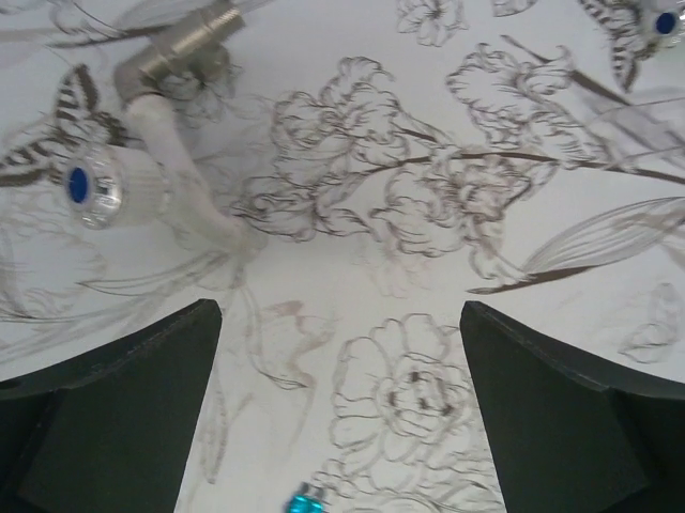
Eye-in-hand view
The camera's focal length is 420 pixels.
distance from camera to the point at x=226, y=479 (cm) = 23.2
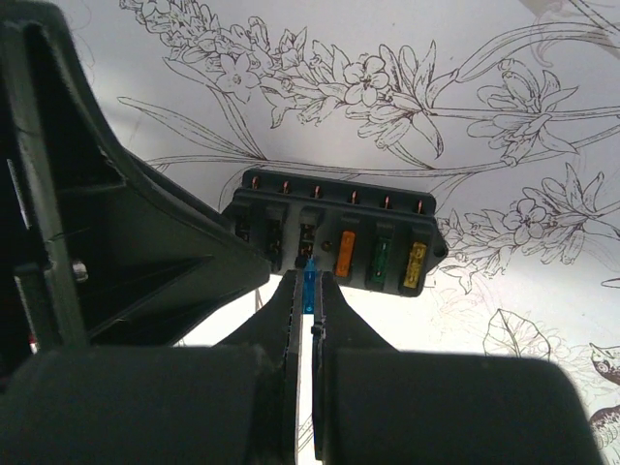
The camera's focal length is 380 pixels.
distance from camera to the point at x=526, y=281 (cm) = 18.9
